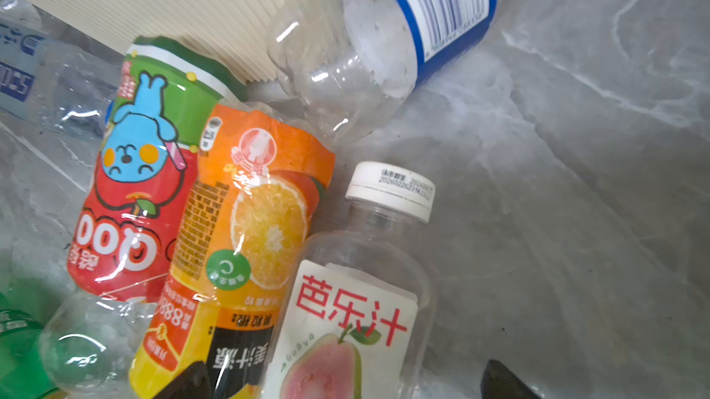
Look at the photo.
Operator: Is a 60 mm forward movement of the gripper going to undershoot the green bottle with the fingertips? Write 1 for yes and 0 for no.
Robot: 0
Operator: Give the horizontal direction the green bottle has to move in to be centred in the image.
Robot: right
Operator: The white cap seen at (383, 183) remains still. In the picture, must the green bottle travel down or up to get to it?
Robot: up
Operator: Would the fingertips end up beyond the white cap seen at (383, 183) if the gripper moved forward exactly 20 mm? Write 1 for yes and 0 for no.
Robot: 0
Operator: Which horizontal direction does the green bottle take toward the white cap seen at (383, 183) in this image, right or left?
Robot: right
